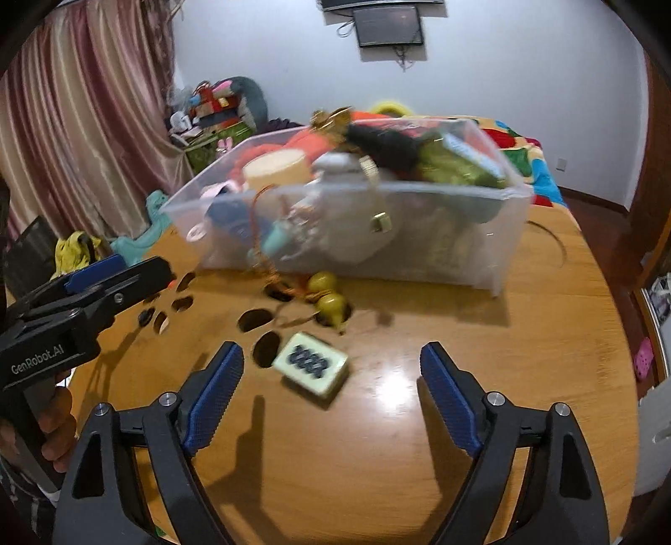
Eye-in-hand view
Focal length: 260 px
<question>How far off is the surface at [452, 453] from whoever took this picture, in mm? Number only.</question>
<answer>95</answer>
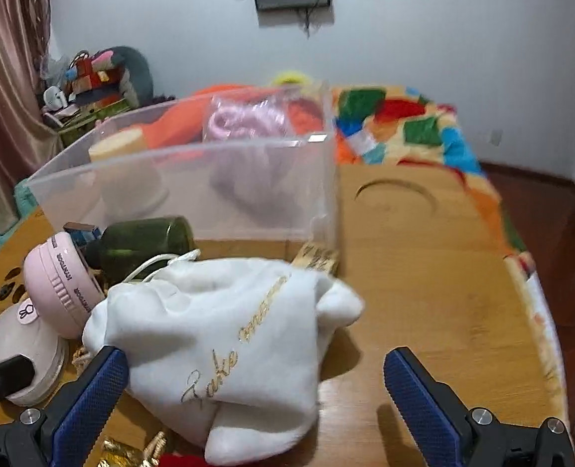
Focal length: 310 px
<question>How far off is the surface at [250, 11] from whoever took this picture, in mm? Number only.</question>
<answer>1418</answer>
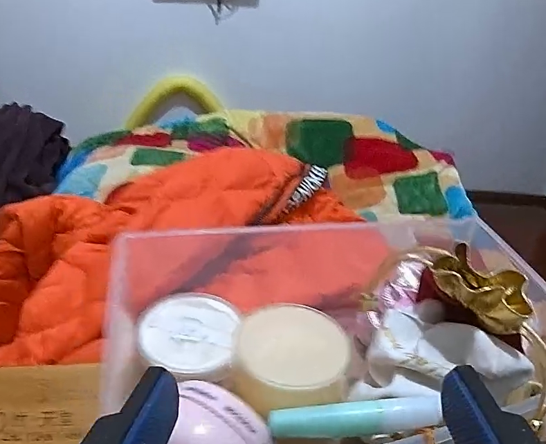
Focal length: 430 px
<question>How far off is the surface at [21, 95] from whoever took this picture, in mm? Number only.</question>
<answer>1518</answer>
